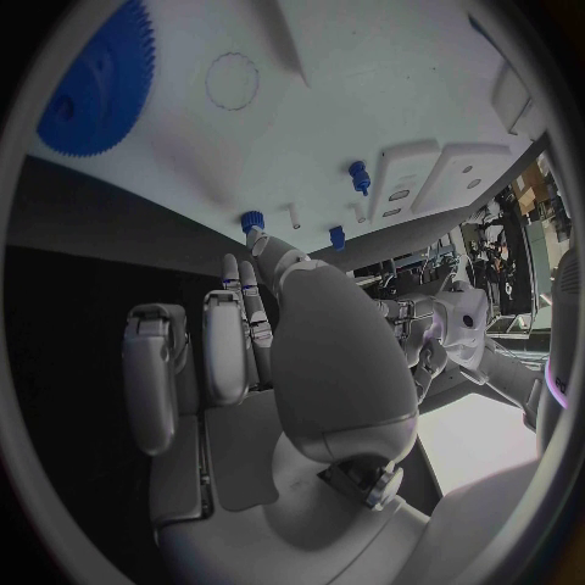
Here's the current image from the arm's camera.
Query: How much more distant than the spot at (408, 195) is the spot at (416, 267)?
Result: 110.2 cm
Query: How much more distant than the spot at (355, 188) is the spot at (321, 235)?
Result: 11.1 cm
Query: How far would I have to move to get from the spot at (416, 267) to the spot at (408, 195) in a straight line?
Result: 152.3 cm
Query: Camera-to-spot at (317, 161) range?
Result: 9.6 cm
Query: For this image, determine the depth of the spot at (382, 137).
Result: 7.8 cm
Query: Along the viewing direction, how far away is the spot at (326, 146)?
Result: 8.5 cm
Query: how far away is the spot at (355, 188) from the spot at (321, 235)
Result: 11.1 cm
